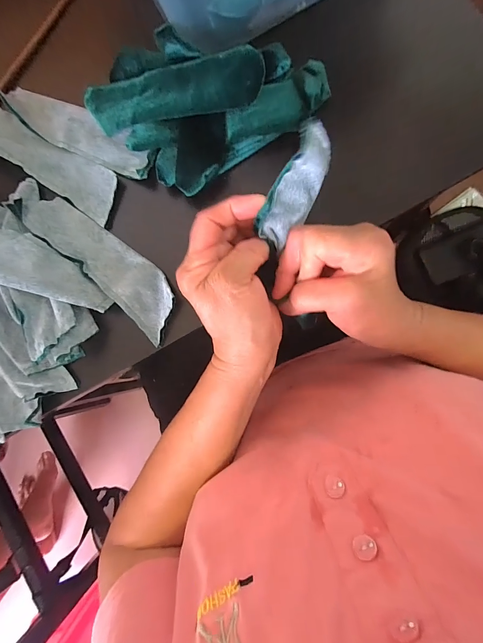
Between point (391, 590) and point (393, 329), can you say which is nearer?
point (391, 590)

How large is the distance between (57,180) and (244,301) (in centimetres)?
25.6

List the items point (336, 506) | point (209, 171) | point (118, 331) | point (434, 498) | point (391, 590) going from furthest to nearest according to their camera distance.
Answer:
point (118, 331)
point (209, 171)
point (336, 506)
point (434, 498)
point (391, 590)

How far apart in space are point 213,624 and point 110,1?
55.7cm

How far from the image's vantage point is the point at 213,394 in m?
0.253

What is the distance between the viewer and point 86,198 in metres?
0.326

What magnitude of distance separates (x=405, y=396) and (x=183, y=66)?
334 mm

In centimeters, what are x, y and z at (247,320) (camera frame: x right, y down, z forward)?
(0.5, 0.0, 22.4)

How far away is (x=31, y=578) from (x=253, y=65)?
796 mm

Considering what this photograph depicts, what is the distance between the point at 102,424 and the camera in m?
1.061

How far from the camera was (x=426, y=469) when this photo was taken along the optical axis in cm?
18.4

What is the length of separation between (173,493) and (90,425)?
2.979 feet

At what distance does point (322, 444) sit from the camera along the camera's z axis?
0.234 metres

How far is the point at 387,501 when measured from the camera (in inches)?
7.26

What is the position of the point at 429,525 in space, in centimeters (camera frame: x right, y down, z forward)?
(9.7, 10.5, 16.4)

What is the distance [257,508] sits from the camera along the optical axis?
210 millimetres

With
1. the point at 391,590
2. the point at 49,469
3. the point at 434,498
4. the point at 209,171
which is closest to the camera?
the point at 391,590

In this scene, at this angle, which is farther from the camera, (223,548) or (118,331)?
(118,331)

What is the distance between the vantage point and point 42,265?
0.292 meters

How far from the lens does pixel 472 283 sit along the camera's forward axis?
1.703 ft

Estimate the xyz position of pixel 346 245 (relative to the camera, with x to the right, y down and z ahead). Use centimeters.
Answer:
(7.1, -5.1, 21.3)

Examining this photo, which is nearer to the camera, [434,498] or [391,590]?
[391,590]

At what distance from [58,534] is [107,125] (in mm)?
1230
